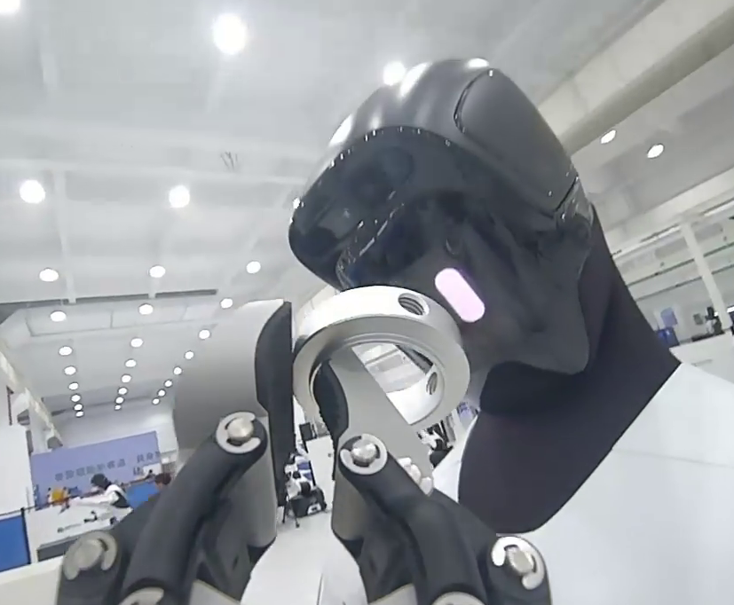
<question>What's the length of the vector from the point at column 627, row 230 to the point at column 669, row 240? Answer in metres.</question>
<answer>0.5</answer>
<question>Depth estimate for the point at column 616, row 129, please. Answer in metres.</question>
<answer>4.7</answer>
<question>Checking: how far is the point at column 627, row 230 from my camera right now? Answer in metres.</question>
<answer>5.7</answer>
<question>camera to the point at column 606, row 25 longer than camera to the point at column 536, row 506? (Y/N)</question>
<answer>Y</answer>
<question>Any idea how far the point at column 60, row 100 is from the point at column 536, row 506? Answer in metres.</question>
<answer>4.7</answer>
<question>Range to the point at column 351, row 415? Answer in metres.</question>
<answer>0.1</answer>
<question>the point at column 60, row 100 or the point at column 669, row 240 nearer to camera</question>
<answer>point at column 60, row 100</answer>
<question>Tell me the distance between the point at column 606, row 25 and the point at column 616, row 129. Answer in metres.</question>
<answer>1.1</answer>
